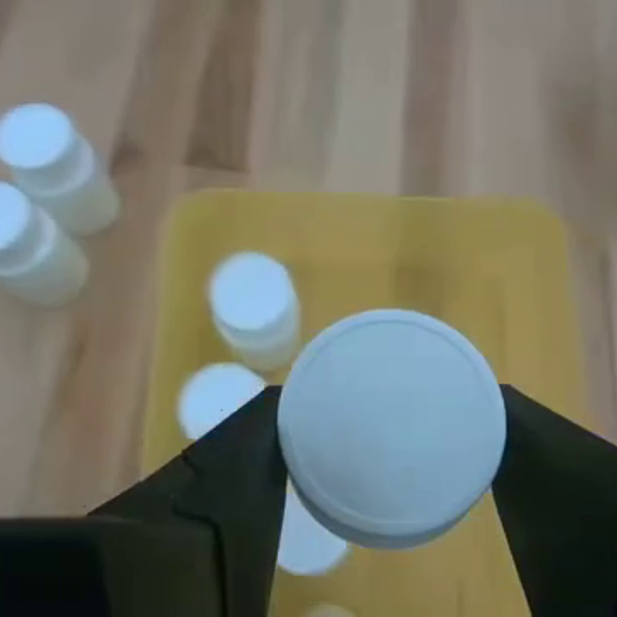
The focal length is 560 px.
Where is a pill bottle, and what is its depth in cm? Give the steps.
Location: (391, 425)
Opposite edges: (392, 309), (392, 549)
Size in the image = 549 - 309 = 240 px
Actual size ≈ 3.7 cm
Depth = focal length * actual size / size in the image = 560 * 3.7 / 240 = 8.6 cm
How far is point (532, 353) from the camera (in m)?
0.32
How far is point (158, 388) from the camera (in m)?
0.24
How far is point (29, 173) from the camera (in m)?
0.26
